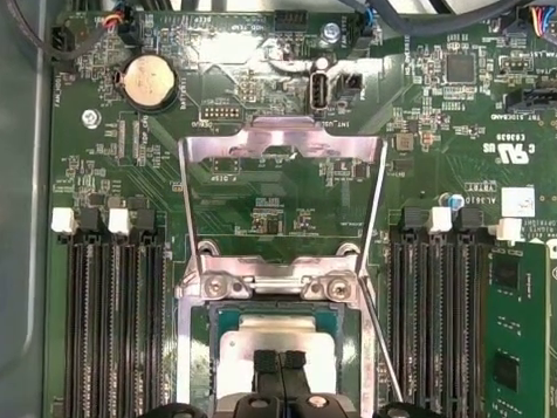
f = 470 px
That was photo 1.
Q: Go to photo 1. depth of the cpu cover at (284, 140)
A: Approx. 171 millimetres
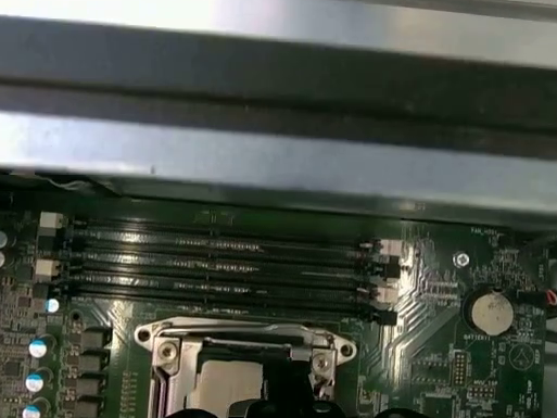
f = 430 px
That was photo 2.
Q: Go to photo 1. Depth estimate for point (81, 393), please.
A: Approx. 177 millimetres
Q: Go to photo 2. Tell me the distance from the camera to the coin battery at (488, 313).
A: Approx. 202 millimetres
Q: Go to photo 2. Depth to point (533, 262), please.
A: Approx. 211 millimetres
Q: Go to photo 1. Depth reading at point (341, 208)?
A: Approx. 183 millimetres
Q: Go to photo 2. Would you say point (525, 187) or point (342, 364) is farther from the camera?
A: Point (342, 364)
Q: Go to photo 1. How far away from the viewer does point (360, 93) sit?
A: Approx. 184 millimetres
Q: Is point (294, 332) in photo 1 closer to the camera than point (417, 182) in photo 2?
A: No
